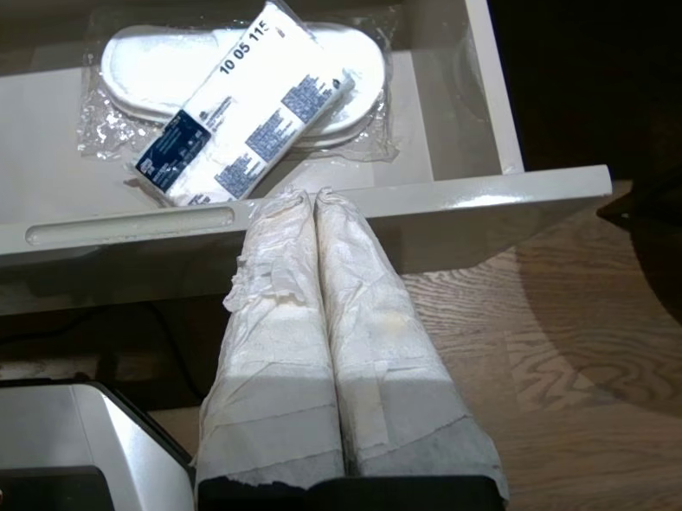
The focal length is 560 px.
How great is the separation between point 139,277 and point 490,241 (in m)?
0.24

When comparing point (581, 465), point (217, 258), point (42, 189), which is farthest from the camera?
point (581, 465)

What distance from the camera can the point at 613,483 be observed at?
2.856 feet

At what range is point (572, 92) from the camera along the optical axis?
0.96m

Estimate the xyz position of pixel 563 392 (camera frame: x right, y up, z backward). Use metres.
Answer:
(0.326, -0.204, -0.873)

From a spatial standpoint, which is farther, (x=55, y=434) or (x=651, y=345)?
(x=651, y=345)

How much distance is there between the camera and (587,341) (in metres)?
0.89

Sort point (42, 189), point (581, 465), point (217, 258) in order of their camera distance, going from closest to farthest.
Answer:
point (217, 258), point (42, 189), point (581, 465)

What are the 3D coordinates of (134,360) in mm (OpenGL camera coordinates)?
(-314, -161, -817)

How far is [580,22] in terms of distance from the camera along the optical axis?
98.2cm

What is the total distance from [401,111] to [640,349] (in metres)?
0.61

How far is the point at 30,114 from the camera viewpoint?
0.51 meters

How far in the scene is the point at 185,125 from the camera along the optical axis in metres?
0.46

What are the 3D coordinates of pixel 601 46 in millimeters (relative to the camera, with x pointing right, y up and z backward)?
(429, 350, -979)

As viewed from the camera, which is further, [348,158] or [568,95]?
[568,95]

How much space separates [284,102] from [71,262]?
225mm

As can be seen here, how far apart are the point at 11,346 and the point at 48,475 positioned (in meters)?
0.27

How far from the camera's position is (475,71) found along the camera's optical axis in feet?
1.29

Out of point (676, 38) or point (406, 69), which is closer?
point (406, 69)

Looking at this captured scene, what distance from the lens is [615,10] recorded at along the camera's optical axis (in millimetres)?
991

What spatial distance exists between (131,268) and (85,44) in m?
0.32

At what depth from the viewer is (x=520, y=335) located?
34.56 inches

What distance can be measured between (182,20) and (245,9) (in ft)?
0.20
